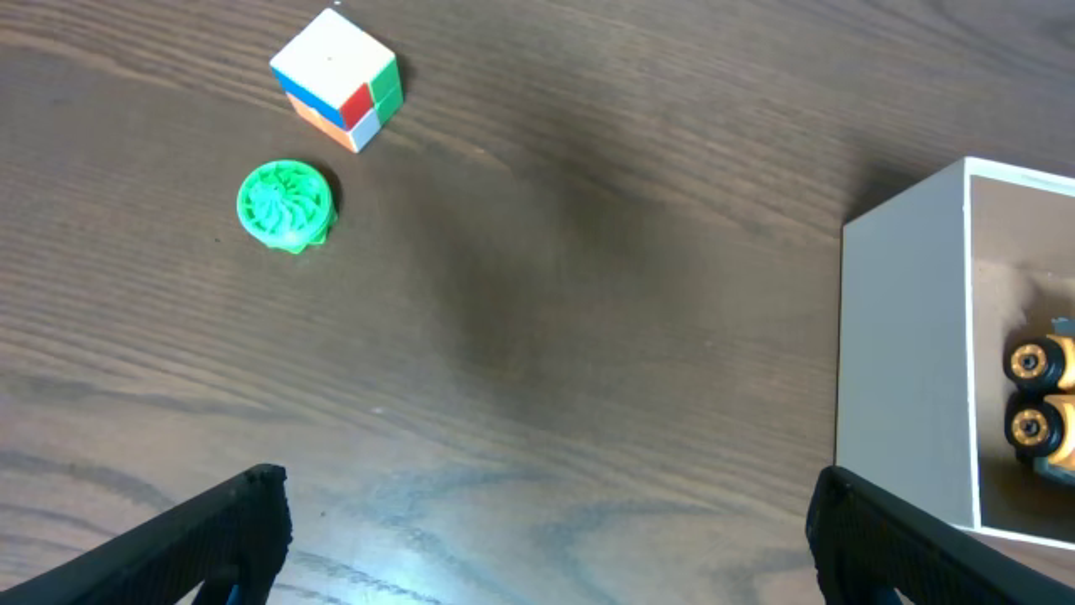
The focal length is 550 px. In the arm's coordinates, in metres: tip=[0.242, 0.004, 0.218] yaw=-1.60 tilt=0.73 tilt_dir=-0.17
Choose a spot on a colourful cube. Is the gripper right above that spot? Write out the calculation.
Colourful cube: at (333, 66)
Where the gripper would land: (488, 463)
Gap right in the picture ≈ -0.097 m
Gap up in the picture ≈ 0.216 m
Picture right, in the arm's axes = (cos(yaw), sin(yaw)) = (cos(-1.60), sin(-1.60)) = (-0.029, -1.000)
Picture up, in the arm's axes = (-sin(yaw), cos(yaw)) = (1.000, -0.029)
Move = gap right · picture right + gap up · picture up = -0.097 · (-0.029, -1.000) + 0.216 · (1.000, -0.029) = (0.219, 0.091) m
New position = tip + move = (0.242, 0.004) + (0.219, 0.091) = (0.461, 0.095) m
Distance to move = √(0.219² + 0.091²) = 0.237 m
Lined up (within 0.02 m)? 0.237 ≥ 0.02, so no
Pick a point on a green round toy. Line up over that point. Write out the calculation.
Green round toy: at (286, 209)
Where the gripper would land: (488, 463)
Gap right in the picture ≈ -0.122 m
Gap up in the picture ≈ 0.139 m
Picture right, in the arm's axes = (cos(yaw), sin(yaw)) = (cos(-1.60), sin(-1.60)) = (-0.029, -1.000)
Picture up, in the arm's axes = (-sin(yaw), cos(yaw)) = (1.000, -0.029)
Move = gap right · picture right + gap up · picture up = -0.122 · (-0.029, -1.000) + 0.139 · (1.000, -0.029) = (0.143, 0.118) m
New position = tip + move = (0.242, 0.004) + (0.143, 0.118) = (0.385, 0.122) m
Distance to move = √(0.143² + 0.118²) = 0.185 m
Lined up already (within 0.02 m)? 0.185 ≥ 0.02, so no
